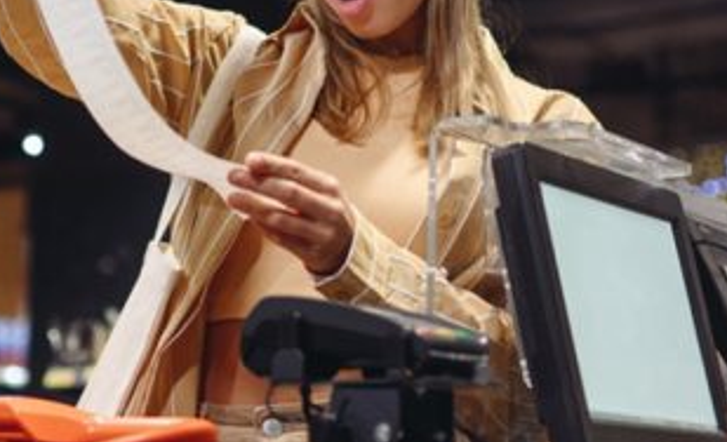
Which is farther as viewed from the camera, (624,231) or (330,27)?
(330,27)

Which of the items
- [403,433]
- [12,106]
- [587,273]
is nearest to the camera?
[403,433]

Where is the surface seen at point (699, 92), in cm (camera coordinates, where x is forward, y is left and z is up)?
(1521, -287, 110)

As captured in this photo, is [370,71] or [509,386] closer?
[509,386]

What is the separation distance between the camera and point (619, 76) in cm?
1412

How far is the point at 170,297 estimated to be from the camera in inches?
66.7

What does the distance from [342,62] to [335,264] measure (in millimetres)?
501

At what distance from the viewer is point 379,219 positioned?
1.70 m

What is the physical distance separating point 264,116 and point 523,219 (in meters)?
0.63

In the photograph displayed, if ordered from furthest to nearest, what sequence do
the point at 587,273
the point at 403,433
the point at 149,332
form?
the point at 149,332 > the point at 587,273 > the point at 403,433

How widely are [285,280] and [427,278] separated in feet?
1.17

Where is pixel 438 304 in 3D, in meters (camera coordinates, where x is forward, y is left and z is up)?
(1.46, -0.06, -0.07)

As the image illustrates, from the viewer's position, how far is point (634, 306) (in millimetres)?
1346

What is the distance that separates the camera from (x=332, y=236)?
132 cm

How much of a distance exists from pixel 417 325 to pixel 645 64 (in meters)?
13.6

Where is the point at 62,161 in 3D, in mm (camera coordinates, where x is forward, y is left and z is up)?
(6309, 1095, 217)

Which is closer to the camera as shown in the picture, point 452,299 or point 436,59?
point 452,299

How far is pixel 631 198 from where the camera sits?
1.40 metres

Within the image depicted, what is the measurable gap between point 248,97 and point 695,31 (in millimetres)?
11927

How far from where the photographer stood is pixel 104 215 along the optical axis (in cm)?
622

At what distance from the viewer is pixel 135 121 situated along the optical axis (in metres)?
1.26

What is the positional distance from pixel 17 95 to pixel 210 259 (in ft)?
45.5

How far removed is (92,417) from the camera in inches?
47.1
